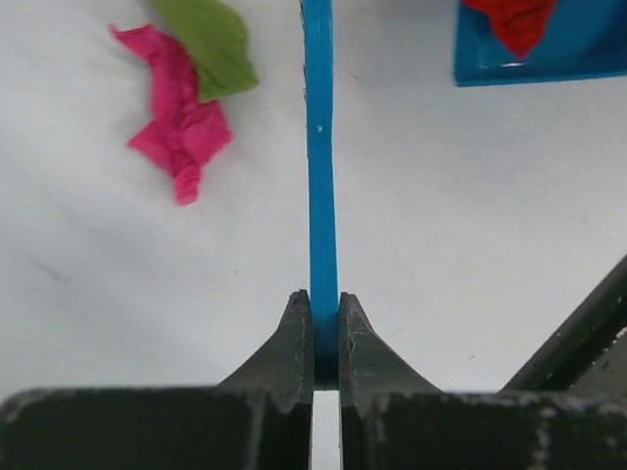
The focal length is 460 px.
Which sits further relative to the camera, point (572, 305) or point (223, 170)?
point (572, 305)

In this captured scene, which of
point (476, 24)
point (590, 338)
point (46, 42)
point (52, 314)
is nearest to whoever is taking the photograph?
point (476, 24)

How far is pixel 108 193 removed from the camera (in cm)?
30.5

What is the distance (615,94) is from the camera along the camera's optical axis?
301 millimetres

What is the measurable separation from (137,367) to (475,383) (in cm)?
25.3

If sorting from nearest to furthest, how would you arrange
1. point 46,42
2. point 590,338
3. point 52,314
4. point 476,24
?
point 476,24 < point 46,42 < point 52,314 < point 590,338

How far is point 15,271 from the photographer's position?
0.315 meters

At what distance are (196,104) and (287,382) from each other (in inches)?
9.52

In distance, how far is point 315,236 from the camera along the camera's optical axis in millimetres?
138

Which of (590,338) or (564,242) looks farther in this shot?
(590,338)

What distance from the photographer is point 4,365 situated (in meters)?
0.330

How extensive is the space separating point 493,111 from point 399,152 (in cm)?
6.9

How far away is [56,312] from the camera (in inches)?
12.69

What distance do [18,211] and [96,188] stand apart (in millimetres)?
54

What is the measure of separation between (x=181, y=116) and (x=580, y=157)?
0.885 ft

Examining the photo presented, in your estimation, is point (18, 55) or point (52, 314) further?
point (52, 314)

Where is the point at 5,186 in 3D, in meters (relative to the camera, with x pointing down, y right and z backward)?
(-0.031, -0.198, -0.303)

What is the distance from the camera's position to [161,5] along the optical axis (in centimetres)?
26.6

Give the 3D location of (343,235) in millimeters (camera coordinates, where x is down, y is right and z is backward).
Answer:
(0, 21, -317)

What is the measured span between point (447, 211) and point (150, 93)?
8.25 inches

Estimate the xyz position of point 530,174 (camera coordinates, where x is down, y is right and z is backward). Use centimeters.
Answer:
(-4.2, 15.1, -31.1)

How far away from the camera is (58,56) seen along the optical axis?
28.7cm

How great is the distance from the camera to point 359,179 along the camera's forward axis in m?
0.308
